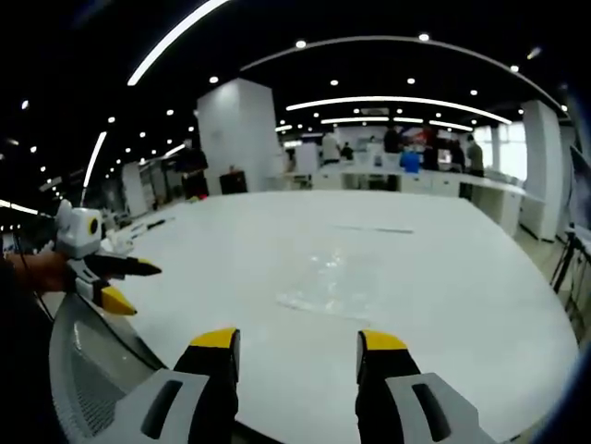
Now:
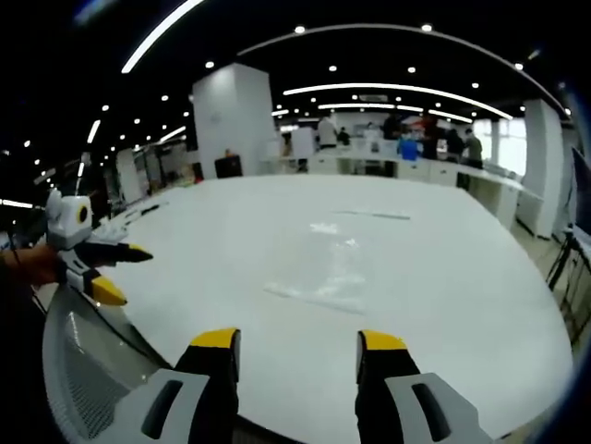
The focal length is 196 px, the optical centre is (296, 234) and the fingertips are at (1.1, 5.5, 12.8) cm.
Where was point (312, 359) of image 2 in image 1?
[315, 366]
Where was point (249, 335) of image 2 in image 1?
[254, 344]
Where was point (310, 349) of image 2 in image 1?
[314, 357]
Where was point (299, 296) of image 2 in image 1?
[304, 307]
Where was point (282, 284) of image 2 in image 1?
[287, 296]
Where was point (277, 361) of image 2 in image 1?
[280, 369]
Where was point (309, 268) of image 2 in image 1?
[314, 281]
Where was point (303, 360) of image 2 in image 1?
[306, 367]
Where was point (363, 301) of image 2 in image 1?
[367, 310]
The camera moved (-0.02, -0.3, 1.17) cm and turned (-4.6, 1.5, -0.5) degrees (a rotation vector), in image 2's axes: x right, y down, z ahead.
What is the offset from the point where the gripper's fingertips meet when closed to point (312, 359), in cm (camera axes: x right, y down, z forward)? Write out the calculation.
Same point in image 1: (315, 366)
Lens distortion: too large to triangulate
Estimated depth ≈ 19.9 cm
Right of the camera ≈ 1.9 cm
Down from the camera ≈ 14.9 cm
From the fingertips = (right, down, depth) - fingertips = (1.9, 14.9, 19.9) - (1.1, 5.5, 12.8) = (0.8, 9.4, 7.1) cm
If I closed now, would that point be between the fingertips? no
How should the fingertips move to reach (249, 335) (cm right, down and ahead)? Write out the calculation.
Same point in image 1: (254, 344)
Lens distortion: too large to triangulate
Estimated depth ≈ 23.6 cm
Right of the camera ≈ -6.3 cm
Down from the camera ≈ 13.7 cm
From the fingertips = (right, down, depth) - fingertips = (-6.3, 13.7, 23.6) - (1.1, 5.5, 12.8) = (-7.4, 8.2, 10.8) cm
If I closed now, would that point be between the fingertips? no
